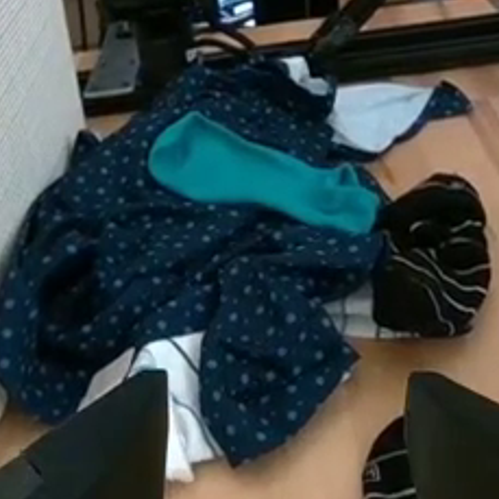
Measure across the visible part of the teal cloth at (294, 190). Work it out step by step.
Real span ≈ 18.6 cm
Endpoints: (155, 143), (374, 217)
Span in pixels = √((374 - 155)² + (217 - 143)²) = 231 px
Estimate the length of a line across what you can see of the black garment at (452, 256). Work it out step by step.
Real span ≈ 6.8 cm
Endpoints: (386, 256), (489, 256)
Span in pixels = 489 - 386 = 103 px
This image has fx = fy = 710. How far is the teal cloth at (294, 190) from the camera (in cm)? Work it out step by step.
Distance = focal length × real span / span in pixels = 710 × 18.6 / 231 = 57.2 cm
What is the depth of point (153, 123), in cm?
60.4
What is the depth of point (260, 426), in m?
0.391
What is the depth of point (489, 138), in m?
0.643
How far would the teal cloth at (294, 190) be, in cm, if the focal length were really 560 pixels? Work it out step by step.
Distance = focal length × real span / span in pixels = 560 × 18.6 / 231 = 45.1 cm
